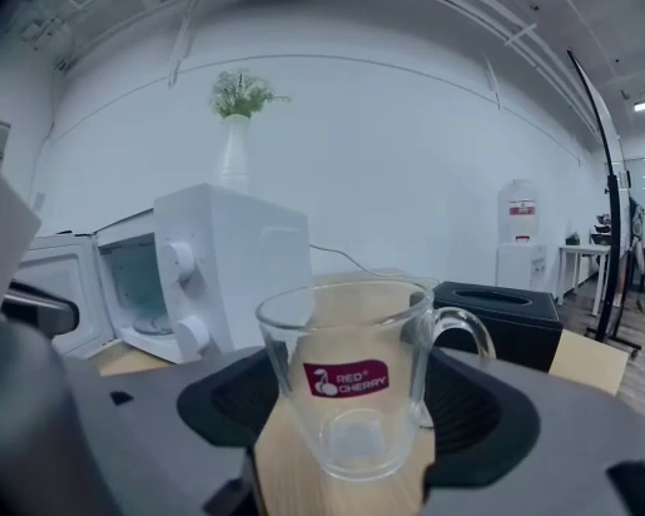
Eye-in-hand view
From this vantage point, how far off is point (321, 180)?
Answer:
approx. 38.8 inches
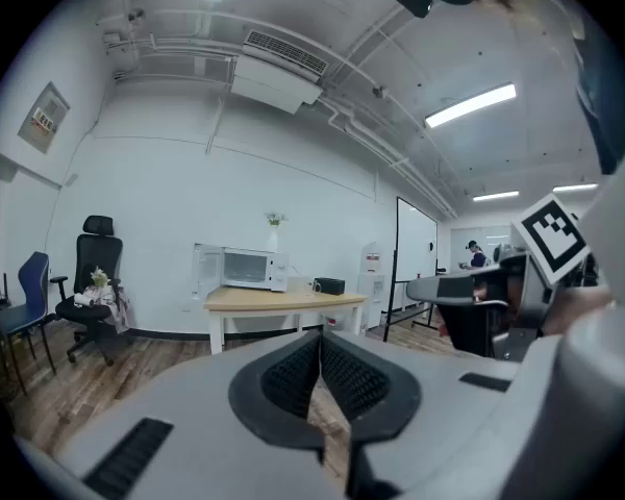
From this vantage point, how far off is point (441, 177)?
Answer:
approx. 129.4 inches
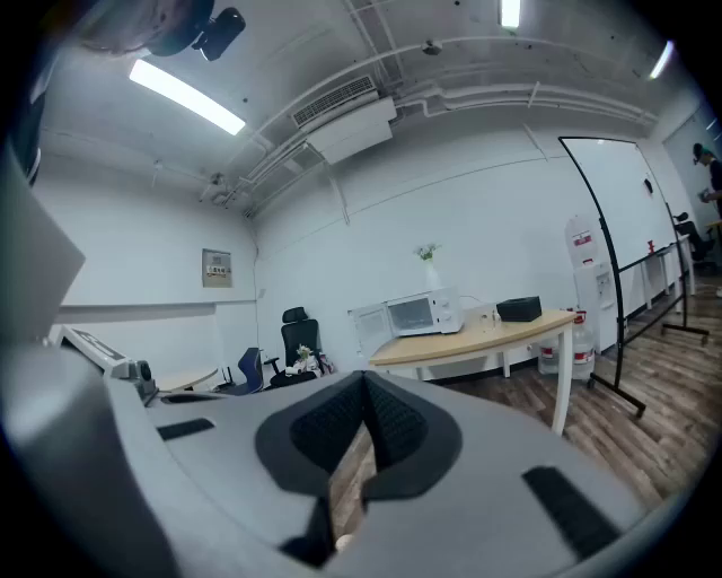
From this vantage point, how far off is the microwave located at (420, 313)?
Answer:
approx. 49.9 inches
